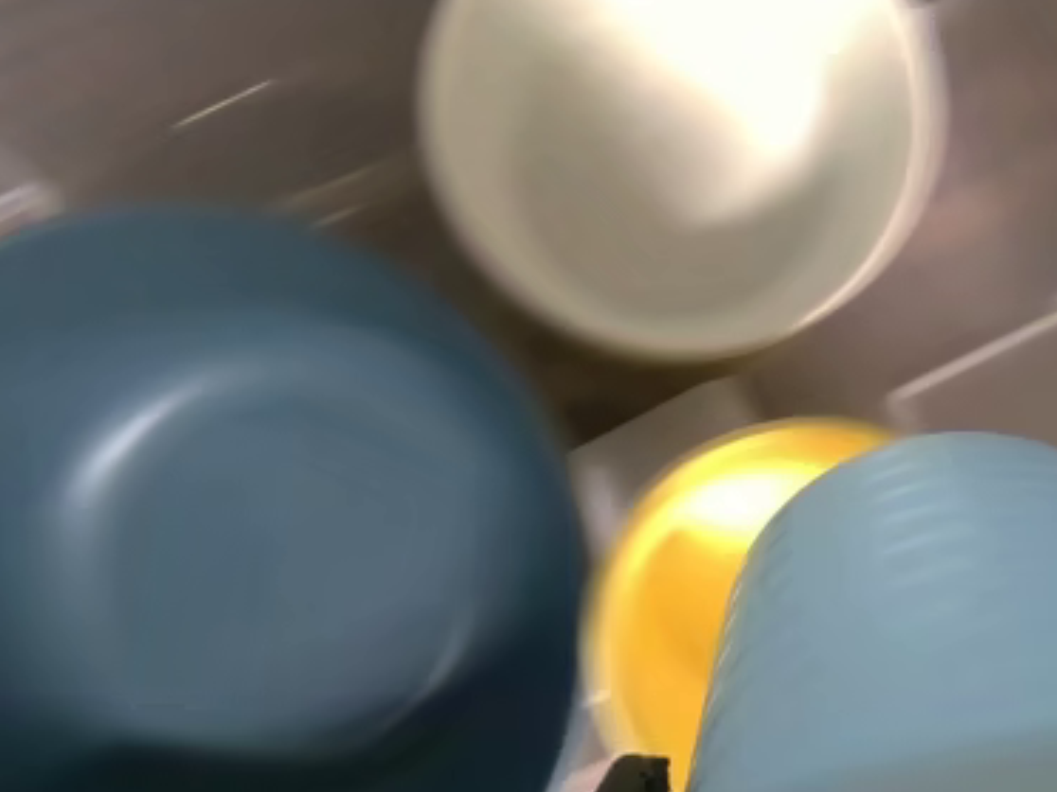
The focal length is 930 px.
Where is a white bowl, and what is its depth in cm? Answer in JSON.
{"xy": [686, 114], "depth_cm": 25.4}
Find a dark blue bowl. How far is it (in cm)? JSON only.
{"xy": [174, 569], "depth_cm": 24.7}
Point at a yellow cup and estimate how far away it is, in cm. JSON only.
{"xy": [708, 503], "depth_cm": 16.8}
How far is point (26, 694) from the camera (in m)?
0.226
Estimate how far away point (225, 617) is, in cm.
24.9
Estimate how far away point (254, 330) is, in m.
0.235
